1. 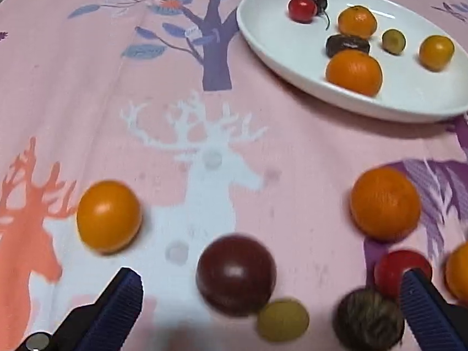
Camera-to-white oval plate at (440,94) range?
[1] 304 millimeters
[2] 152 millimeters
1
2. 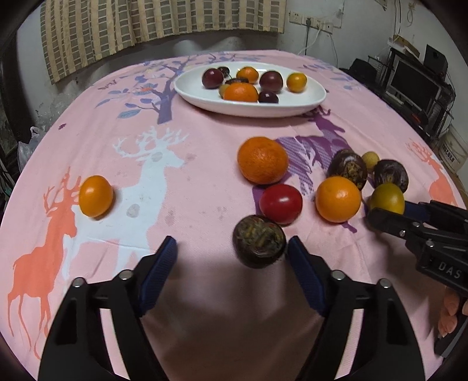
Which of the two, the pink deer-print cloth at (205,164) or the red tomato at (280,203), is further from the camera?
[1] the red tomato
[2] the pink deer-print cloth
2
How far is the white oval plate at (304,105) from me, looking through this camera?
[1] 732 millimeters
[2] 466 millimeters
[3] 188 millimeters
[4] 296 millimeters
3
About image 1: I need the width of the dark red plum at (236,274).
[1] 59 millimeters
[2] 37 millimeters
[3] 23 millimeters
2
